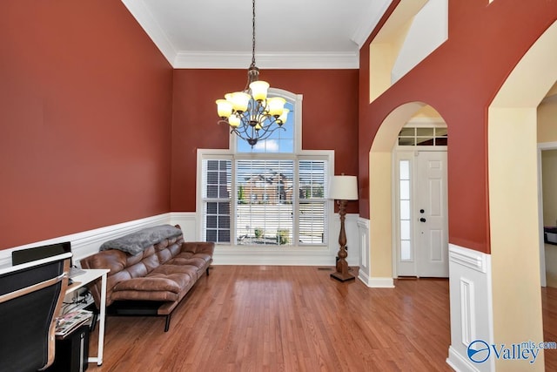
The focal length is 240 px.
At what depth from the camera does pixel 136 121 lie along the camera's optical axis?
334 cm

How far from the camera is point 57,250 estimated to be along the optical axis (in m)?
1.87

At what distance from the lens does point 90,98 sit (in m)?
2.46

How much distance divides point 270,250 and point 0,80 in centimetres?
393

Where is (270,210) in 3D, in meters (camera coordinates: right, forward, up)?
(-0.16, 4.66, -0.48)

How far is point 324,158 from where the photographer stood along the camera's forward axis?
183 inches

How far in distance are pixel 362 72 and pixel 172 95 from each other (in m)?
3.49

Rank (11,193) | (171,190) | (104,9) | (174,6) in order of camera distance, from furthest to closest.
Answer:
1. (171,190)
2. (174,6)
3. (104,9)
4. (11,193)

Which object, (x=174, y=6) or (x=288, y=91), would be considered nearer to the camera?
(x=174, y=6)

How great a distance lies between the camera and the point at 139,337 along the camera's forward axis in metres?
2.33

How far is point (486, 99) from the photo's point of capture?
169 cm

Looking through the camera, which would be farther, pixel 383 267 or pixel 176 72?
pixel 176 72

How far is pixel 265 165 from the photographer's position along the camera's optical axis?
15.3 ft

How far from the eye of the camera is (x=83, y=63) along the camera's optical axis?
237 cm

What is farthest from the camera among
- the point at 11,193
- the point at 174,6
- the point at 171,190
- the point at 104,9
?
the point at 171,190

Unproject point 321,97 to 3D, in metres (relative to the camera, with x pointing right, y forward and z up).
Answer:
(0.84, 4.64, 1.72)

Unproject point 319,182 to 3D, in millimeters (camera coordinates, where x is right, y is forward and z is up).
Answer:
(812, 4688, 68)

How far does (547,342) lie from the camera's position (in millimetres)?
2252

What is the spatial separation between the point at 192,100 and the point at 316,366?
453 centimetres

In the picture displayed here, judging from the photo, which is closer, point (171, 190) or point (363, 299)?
point (363, 299)

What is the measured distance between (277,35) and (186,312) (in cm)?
428

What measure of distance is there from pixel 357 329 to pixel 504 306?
50.9 inches

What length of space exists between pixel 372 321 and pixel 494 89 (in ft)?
7.95
